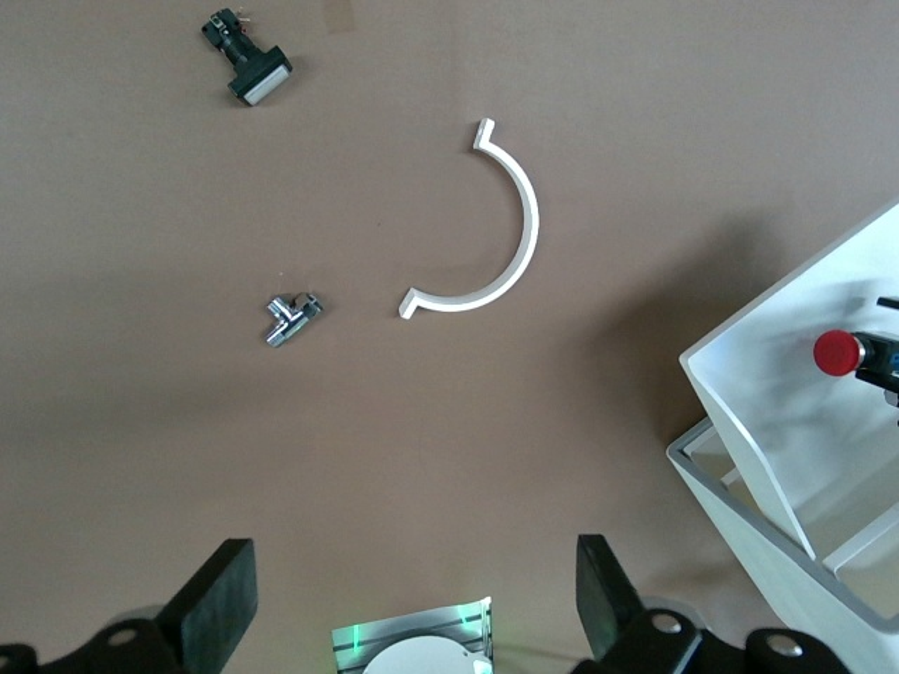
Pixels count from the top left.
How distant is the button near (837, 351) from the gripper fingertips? about 437 millimeters
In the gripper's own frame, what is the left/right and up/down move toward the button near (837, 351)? 328 millimeters right, then 30 millimeters up
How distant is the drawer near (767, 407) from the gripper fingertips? about 423 millimeters
